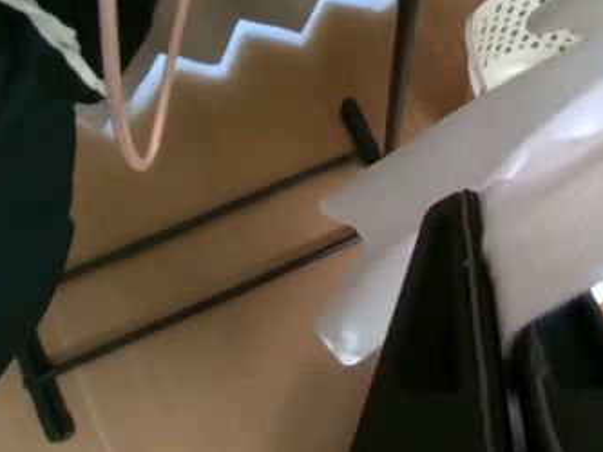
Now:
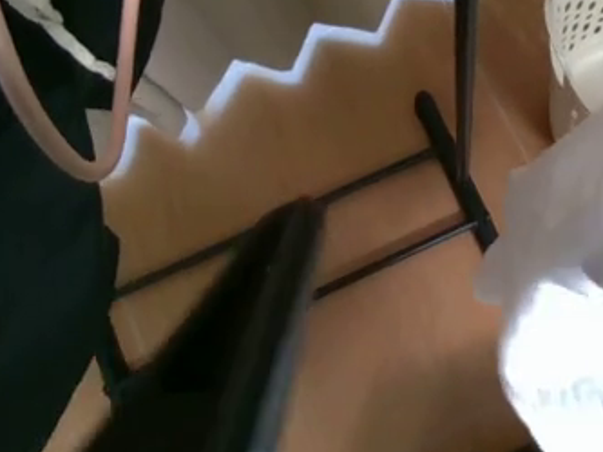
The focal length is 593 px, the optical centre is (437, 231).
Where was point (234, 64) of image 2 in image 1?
[161, 55]
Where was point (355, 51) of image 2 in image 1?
[280, 50]
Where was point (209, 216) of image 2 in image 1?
[131, 206]
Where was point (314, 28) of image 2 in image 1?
[240, 24]
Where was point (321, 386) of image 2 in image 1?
[245, 372]
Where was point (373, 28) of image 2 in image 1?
[299, 28]
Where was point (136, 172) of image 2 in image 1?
hidden
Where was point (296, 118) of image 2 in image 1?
[222, 114]
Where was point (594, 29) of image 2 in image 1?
[505, 50]
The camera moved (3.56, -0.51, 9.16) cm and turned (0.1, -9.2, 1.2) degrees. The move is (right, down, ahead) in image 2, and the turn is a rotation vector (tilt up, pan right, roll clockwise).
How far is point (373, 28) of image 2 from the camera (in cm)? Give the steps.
Match in image 1: (299, 28)
Lens distortion: small
Without the rotation = (299, 28) rotated by (-0.1, 9.2, -1.2) degrees = (393, 36)
Parallax in x = 393 − 373 = 20 px
Pixels from centre = 393 − 437 = -44 px
Depth = (focal length × move right − pixels from centre × move ahead) / parallax = (593 × 3.56 − (-44) × 9.16) / 20 = (2111.08 − (-403.04)) / 20 = 2514.12 / 20 = 125.7 cm
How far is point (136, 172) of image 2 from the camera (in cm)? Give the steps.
Match in image 1: hidden, so can't triangulate
Estimated depth ≈ 122.1 cm
